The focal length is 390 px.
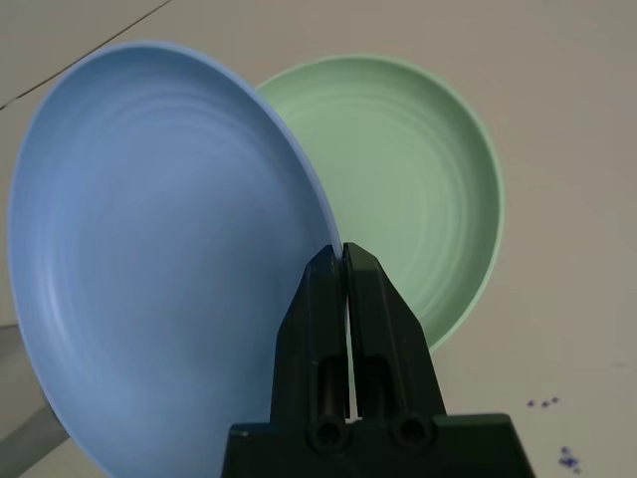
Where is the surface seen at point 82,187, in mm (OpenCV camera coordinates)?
(-111, -24, 185)

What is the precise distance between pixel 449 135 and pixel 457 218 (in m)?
0.046

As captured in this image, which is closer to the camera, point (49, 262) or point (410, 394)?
point (410, 394)

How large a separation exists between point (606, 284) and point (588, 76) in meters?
0.114

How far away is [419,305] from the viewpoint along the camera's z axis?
211 millimetres

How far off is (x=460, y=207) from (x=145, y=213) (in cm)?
15.9

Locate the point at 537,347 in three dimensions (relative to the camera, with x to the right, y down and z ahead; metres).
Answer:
(0.112, 0.054, 0.193)

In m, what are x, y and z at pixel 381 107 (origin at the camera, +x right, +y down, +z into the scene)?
(0.041, -0.080, 0.236)

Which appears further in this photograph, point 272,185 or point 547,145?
point 547,145

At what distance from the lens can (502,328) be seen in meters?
0.200

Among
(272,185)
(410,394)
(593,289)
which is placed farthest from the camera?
(593,289)

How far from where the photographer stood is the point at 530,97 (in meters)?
0.219

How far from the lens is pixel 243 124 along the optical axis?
0.149m

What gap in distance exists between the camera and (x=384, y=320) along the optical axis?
91 mm

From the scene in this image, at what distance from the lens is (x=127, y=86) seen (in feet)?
0.522

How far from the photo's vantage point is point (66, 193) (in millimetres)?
187

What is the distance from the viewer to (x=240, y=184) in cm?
15.5

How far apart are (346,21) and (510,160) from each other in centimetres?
14.9

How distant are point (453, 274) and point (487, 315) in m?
0.027

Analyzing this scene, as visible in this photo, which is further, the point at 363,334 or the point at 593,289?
the point at 593,289

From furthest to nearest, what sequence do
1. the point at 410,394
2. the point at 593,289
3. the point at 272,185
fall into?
the point at 593,289 > the point at 272,185 > the point at 410,394

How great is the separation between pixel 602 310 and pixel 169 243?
207 mm

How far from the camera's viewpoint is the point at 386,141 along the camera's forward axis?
0.233 meters
